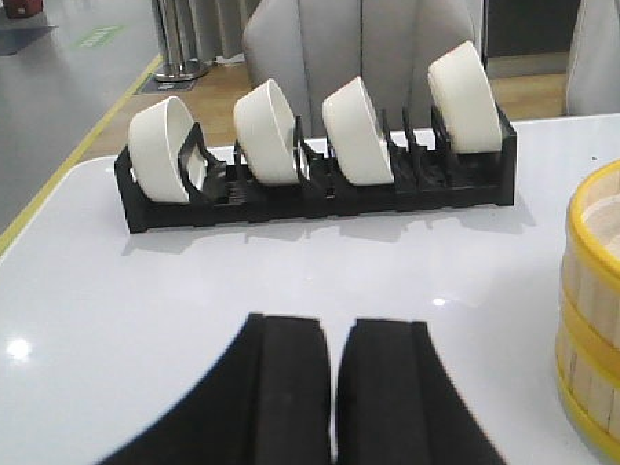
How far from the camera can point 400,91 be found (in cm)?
144.2

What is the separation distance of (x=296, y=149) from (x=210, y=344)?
265 mm

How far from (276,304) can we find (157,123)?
239 millimetres

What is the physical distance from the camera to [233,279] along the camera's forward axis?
24.39 inches

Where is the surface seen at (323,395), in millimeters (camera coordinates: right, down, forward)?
(2, 22, 93)

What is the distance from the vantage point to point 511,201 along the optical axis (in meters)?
0.684

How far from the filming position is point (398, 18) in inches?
55.04

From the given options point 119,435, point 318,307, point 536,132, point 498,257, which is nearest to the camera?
point 119,435

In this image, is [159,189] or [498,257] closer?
[498,257]

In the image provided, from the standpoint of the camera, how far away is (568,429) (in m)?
0.429

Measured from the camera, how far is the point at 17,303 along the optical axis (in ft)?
2.039

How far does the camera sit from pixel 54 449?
462mm

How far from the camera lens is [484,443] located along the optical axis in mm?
87

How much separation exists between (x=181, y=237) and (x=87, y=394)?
226mm

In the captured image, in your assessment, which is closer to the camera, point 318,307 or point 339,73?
point 318,307

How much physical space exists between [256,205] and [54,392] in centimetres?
27.3

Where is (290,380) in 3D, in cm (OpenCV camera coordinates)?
(-0.3, 2.1, 9.5)

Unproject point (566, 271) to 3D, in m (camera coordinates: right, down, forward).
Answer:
(0.160, 0.024, 0.416)

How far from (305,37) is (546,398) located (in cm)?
114.2

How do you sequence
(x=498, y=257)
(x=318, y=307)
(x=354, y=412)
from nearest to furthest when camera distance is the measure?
1. (x=354, y=412)
2. (x=318, y=307)
3. (x=498, y=257)

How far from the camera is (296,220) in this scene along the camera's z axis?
2.313 ft

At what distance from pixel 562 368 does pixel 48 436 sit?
1.141 feet

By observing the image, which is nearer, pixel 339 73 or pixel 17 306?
pixel 17 306
